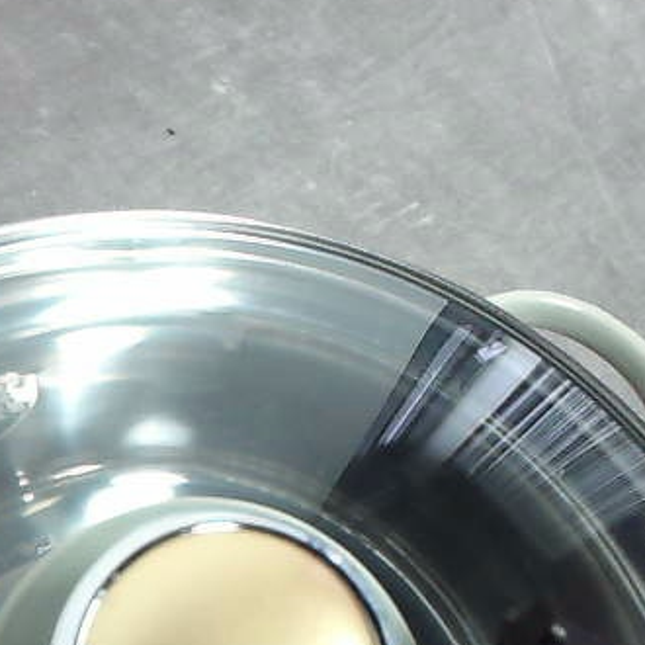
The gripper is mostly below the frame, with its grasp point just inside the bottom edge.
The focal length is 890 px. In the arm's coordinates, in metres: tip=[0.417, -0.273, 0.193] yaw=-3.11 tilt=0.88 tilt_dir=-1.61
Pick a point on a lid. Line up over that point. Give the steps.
Lid: at (24, 386)
Where the gripper would land: (205, 635)
Offset right in the image ≈ -0.040 m
Offset up in the image ≈ 0.078 m
Image right, in the arm's axes = (cos(yaw), sin(yaw)) = (cos(-3.11), sin(-3.11)) = (-1.000, -0.032)
Image up, in the arm's axes = (-sin(yaw), cos(yaw)) = (0.032, -1.000)
Move = offset right × image right + offset up × image up = -0.040 × (-1.000, -0.032) + 0.078 × (0.032, -1.000) = (0.042, -0.077) m
New position = tip + move = (0.417, -0.273) + (0.042, -0.077) = (0.459, -0.350) m
Distance to move = √(0.042² + (-0.077)²) = 0.088 m
Lined up to begin with (within 0.02 m)? 0.088 ≥ 0.02, so no
